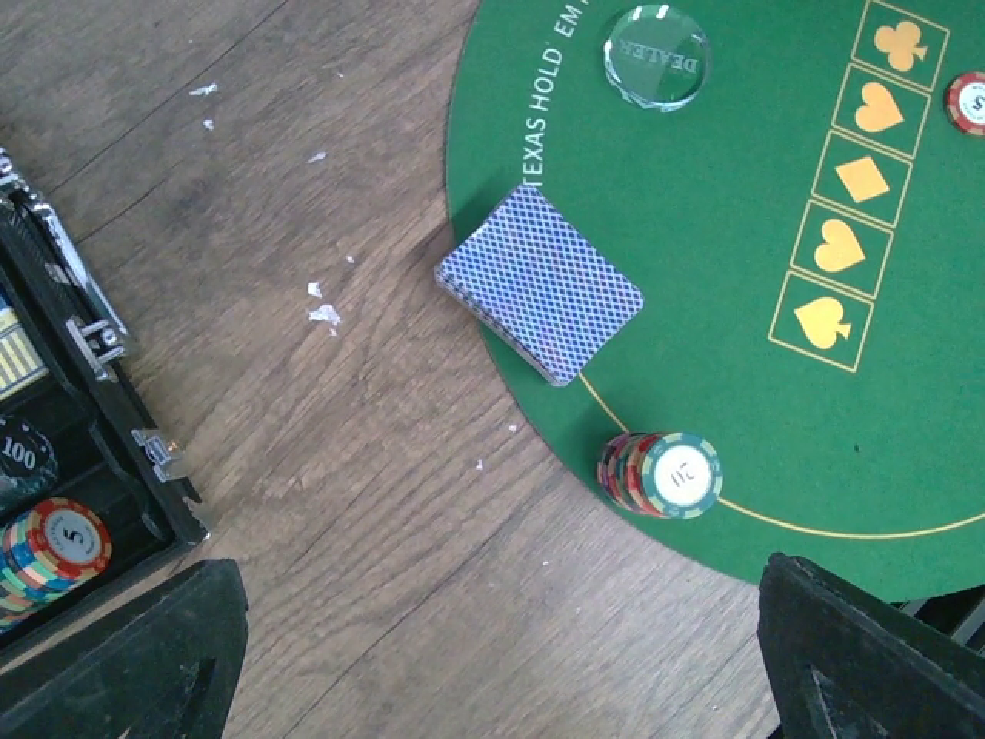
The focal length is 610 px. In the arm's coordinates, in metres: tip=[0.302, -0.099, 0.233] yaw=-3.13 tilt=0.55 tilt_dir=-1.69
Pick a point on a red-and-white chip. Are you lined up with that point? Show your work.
Red-and-white chip: at (962, 93)
Spot straight below the gripper: (470, 488)
Gap right in the image ≈ 0.302 m
Gap up in the image ≈ 0.232 m
Image right, in the arm's axes = (cos(yaw), sin(yaw)) = (cos(-3.13), sin(-3.13)) = (-1.000, -0.012)
Image up, in the arm's axes = (-sin(yaw), cos(yaw)) = (0.012, -1.000)
Move = gap right * image right + gap up * image up = 0.302 * (-1.000, -0.012) + 0.232 * (0.012, -1.000) = (-0.299, -0.236) m
Target = tip + move = (0.302, -0.099) + (-0.299, -0.236) = (0.003, -0.335) m
Length of the move = sqrt((-0.299)^2 + (-0.236)^2) = 0.381 m
Lined up (within 0.02 m)? 0.381 >= 0.02, so no
